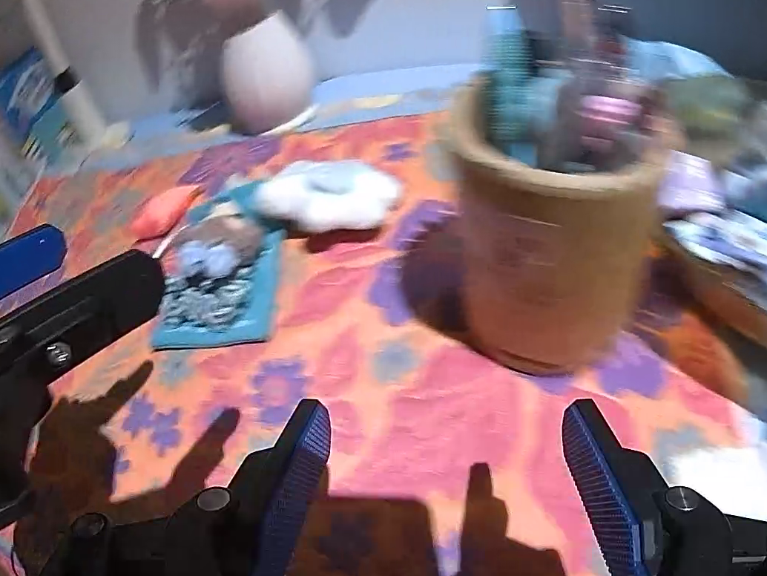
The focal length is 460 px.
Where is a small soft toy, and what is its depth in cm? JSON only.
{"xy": [320, 197], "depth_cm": 28.0}
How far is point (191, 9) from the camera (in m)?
0.434
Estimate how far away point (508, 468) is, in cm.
19.7
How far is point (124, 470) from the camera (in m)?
0.211
